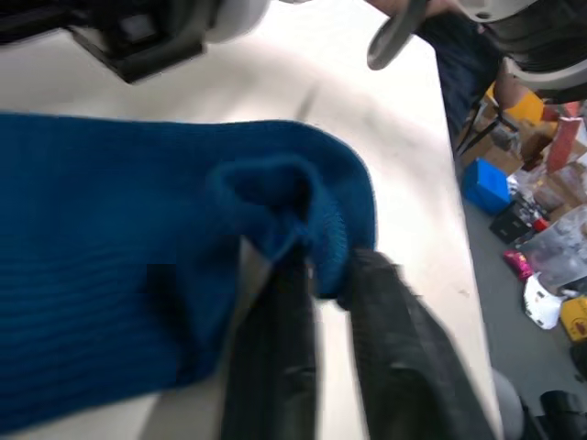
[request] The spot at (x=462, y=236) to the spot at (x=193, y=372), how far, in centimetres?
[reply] 17.3
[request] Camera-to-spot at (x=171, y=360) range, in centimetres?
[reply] 8.7
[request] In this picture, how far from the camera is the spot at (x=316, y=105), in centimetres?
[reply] 23.3
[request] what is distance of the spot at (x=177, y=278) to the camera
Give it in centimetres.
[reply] 9.4
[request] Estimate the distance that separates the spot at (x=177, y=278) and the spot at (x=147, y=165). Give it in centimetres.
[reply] 3.6
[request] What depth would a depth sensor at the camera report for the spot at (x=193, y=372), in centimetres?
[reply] 9.0
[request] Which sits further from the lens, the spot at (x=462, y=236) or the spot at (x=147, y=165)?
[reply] spot at (x=462, y=236)
